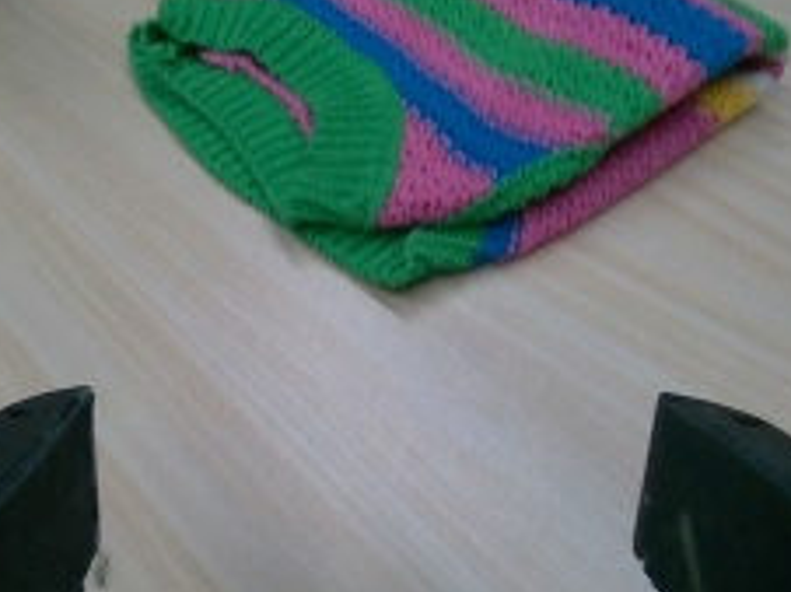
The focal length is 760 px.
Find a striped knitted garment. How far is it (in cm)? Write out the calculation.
Position in the image: (432, 103)
Edge pixels: (166, 120), (729, 120)
Size in pixels = 729 - 166 = 563 px
True size ≈ 15.7 cm
Distance from the camera = focal length · true size / size in pixels = 760 · 15.7 / 563 = 21.2 cm
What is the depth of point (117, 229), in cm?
21.1
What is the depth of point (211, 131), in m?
0.23
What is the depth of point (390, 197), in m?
0.18
